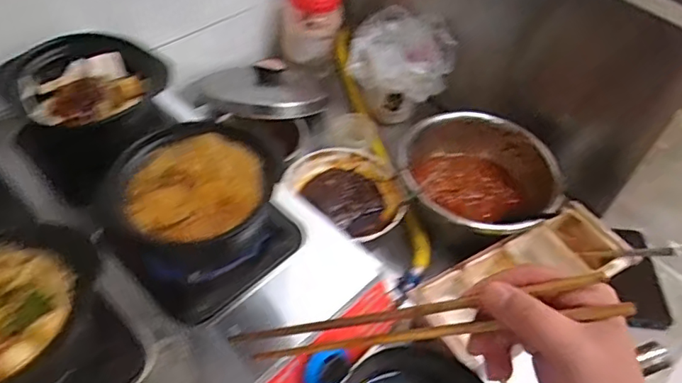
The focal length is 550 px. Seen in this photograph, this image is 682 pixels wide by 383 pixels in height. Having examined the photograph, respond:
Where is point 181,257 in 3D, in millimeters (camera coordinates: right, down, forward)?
(-173, 72, 588)

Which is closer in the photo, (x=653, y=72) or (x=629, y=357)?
(x=629, y=357)

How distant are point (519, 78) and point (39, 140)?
31.79 inches

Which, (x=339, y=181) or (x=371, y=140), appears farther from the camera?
(x=371, y=140)

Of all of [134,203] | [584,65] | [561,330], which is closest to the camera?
[561,330]

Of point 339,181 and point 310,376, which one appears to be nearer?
point 310,376

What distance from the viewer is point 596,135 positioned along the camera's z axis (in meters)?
0.96

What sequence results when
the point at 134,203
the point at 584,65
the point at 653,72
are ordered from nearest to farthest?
1. the point at 134,203
2. the point at 653,72
3. the point at 584,65

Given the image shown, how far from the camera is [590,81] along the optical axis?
88.3cm

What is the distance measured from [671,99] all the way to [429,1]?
43.9 cm

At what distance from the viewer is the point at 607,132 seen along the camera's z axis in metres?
0.93

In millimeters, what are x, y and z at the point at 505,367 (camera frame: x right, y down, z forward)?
(109, 117, 363)

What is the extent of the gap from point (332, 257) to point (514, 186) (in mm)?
384

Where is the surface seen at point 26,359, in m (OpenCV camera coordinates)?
(-0.256, 0.137, 0.442)

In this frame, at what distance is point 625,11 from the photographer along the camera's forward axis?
721 millimetres

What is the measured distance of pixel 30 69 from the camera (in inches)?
25.89

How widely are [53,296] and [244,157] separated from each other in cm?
22.9

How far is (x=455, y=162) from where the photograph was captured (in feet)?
2.99

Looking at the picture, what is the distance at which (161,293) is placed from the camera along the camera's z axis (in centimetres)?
57.7

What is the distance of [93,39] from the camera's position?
26.87 inches

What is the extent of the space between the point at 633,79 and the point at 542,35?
189 mm

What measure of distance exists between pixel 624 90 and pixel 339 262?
0.52 meters

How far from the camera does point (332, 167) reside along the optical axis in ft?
2.73
